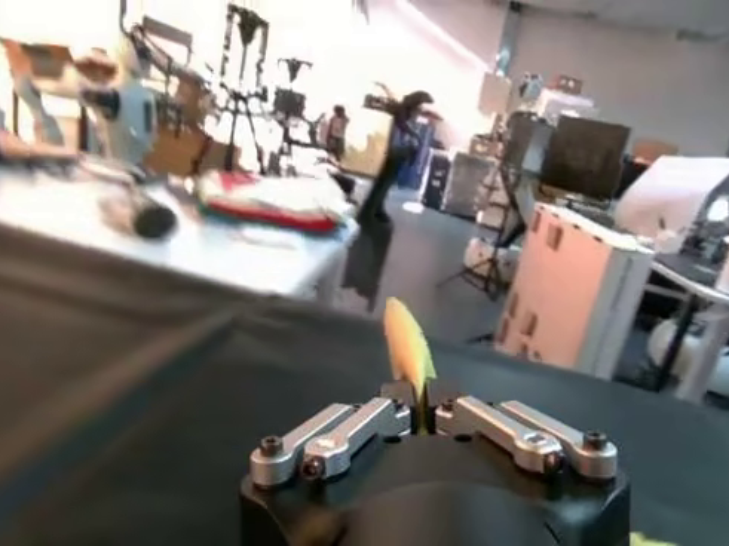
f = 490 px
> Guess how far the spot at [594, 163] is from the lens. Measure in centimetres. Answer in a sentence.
From the viewpoint of this photo, the spot at [594, 163] is 211.8 centimetres away.
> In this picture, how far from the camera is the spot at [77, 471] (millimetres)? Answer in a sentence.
The spot at [77, 471] has a depth from the camera of 386 millimetres.
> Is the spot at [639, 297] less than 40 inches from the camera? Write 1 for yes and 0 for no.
0
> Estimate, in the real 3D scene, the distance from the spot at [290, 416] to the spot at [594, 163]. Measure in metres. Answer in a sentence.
The spot at [594, 163] lies at a distance from the spot at [290, 416] of about 2.070 metres.
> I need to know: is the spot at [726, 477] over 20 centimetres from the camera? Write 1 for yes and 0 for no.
1
